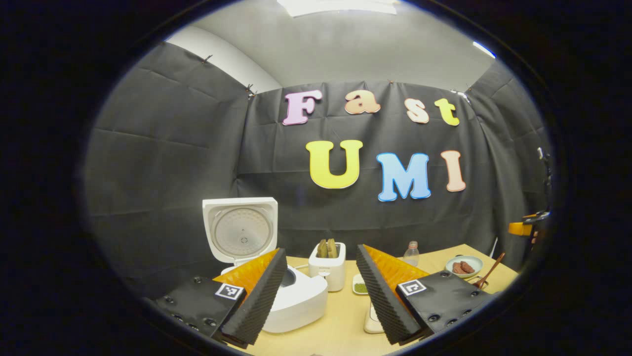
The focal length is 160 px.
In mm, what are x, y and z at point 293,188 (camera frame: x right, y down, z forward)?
(-158, 61, 993)

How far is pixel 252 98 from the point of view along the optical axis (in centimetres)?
121.0

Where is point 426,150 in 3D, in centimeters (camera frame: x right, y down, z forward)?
(67.1, -20.9, 79.8)

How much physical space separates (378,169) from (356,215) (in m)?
0.330

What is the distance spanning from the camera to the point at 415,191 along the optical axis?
80.0cm

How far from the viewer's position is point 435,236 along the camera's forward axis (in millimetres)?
719

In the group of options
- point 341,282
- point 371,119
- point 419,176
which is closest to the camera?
point 341,282

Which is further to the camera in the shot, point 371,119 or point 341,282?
point 371,119

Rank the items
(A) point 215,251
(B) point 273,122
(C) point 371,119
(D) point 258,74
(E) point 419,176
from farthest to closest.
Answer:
(D) point 258,74 → (B) point 273,122 → (C) point 371,119 → (E) point 419,176 → (A) point 215,251

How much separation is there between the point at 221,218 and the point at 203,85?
107.8 centimetres

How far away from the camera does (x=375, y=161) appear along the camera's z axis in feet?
2.909

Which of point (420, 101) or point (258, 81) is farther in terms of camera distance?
point (258, 81)

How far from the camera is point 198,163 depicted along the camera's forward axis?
2.570ft

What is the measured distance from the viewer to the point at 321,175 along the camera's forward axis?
95.6 centimetres

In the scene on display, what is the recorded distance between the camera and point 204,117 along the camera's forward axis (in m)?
0.791

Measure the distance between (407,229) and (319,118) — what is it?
99.3cm

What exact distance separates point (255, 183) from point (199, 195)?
41.7 centimetres

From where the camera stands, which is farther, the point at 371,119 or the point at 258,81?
the point at 258,81

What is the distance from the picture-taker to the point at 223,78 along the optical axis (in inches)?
33.95

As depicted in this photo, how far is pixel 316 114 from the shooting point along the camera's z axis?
1.027 metres

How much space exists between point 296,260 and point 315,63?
10.438 ft

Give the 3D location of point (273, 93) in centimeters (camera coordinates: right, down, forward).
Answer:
(-39.5, -87.6, 116.6)

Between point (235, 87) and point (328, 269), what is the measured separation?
5.265 feet
